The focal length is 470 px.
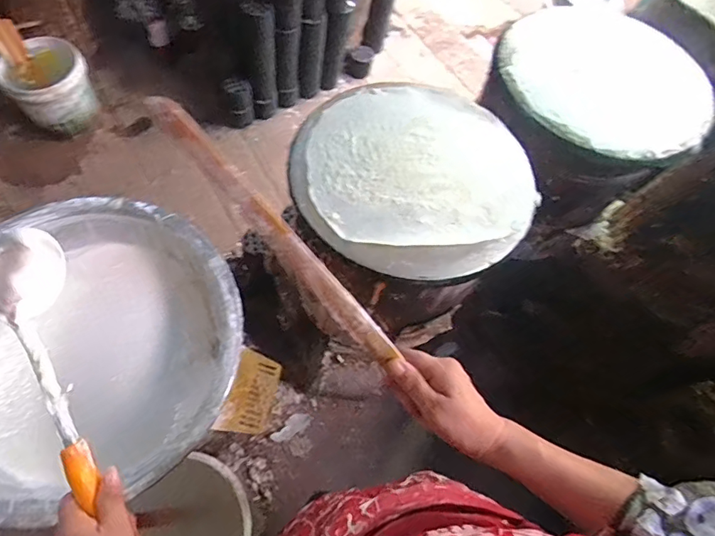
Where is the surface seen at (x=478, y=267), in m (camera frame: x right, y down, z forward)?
(0.172, -0.002, 0.708)

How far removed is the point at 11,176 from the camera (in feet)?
5.328

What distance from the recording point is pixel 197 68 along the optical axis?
76.76 inches

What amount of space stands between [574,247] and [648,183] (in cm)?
21.1

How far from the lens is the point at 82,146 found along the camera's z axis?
5.586 feet

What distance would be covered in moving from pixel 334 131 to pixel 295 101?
1.267 m

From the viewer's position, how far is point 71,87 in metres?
1.561

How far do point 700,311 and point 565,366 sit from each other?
1.601 feet

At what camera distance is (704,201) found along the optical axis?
105.8 cm

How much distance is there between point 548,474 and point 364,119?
569mm

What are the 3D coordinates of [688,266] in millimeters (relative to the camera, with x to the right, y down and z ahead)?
(704, -6, 1085)

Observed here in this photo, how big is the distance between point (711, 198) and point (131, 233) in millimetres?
1161

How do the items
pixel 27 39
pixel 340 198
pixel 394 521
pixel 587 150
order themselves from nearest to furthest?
pixel 394 521
pixel 340 198
pixel 587 150
pixel 27 39

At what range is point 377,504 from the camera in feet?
1.935

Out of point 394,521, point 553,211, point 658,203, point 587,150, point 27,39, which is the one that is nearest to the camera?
point 394,521

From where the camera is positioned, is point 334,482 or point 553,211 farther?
point 334,482

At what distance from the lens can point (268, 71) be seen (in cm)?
176.7

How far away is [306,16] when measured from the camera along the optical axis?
162.3 cm

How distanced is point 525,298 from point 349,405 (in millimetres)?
629

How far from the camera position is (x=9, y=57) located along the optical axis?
1541mm

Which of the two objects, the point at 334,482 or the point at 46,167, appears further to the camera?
the point at 46,167

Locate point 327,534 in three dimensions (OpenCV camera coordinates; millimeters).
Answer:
(-40, 332, 605)

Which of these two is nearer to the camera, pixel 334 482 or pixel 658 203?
pixel 658 203
